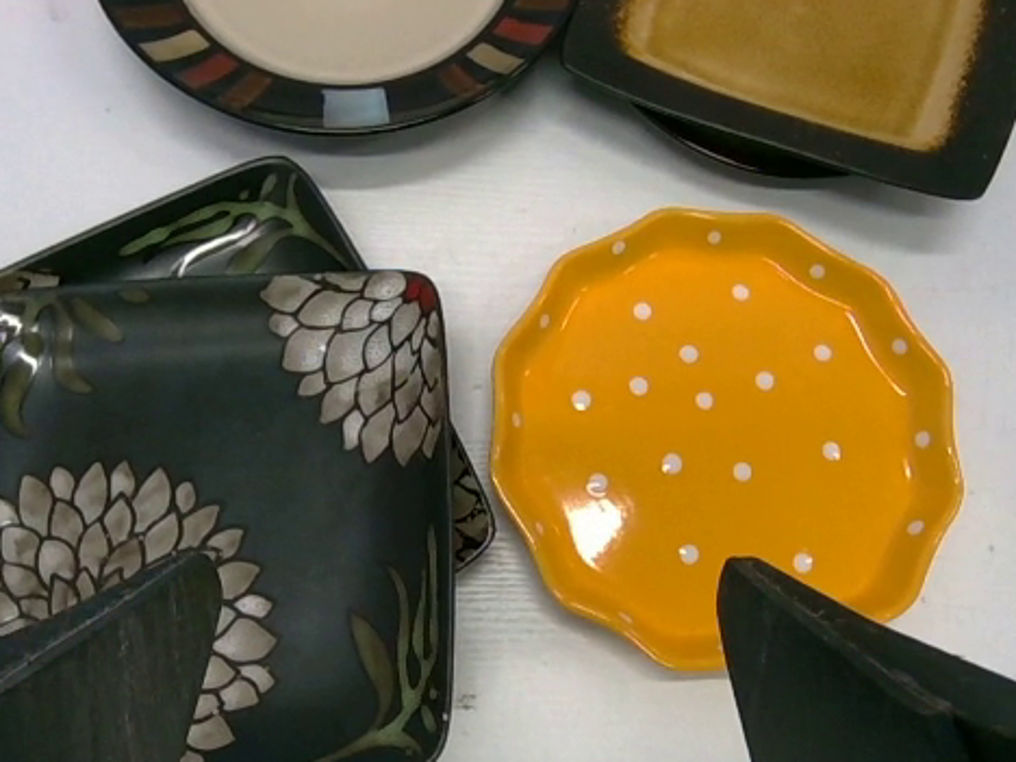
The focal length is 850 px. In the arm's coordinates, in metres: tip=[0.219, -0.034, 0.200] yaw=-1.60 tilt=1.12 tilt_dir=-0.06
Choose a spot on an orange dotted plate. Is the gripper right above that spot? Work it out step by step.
Orange dotted plate: at (726, 430)
Spot straight below the gripper: (454, 622)
Offset right in the picture ≈ 0.113 m
Offset up in the picture ≈ 0.082 m
Picture right, in the arm's axes = (cos(yaw), sin(yaw)) = (cos(-1.60), sin(-1.60)) = (-0.029, -1.000)
Picture up, in the arm's axes = (-sin(yaw), cos(yaw)) = (1.000, -0.029)
Move = offset right * picture right + offset up * picture up = 0.113 * (-0.029, -1.000) + 0.082 * (1.000, -0.029) = (0.079, -0.115) m
Target = tip + move = (0.219, -0.034) + (0.079, -0.115) = (0.298, -0.149) m
Distance to move = sqrt(0.079^2 + (-0.115)^2) = 0.140 m
Lined up (within 0.02 m)? 0.140 >= 0.02, so no
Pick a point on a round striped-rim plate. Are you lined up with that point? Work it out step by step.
Round striped-rim plate: at (346, 7)
Spot straight below the gripper: (454, 622)
Offset right in the picture ≈ -0.053 m
Offset up in the picture ≈ 0.272 m
Picture right, in the arm's axes = (cos(yaw), sin(yaw)) = (cos(-1.60), sin(-1.60)) = (-0.029, -1.000)
Picture up, in the arm's axes = (-sin(yaw), cos(yaw)) = (1.000, -0.029)
Move = offset right * picture right + offset up * picture up = -0.053 * (-0.029, -1.000) + 0.272 * (1.000, -0.029) = (0.274, 0.045) m
Target = tip + move = (0.219, -0.034) + (0.274, 0.045) = (0.493, 0.011) m
Distance to move = sqrt(0.274^2 + 0.045^2) = 0.278 m
Lined up (within 0.02 m)? 0.278 >= 0.02, so no
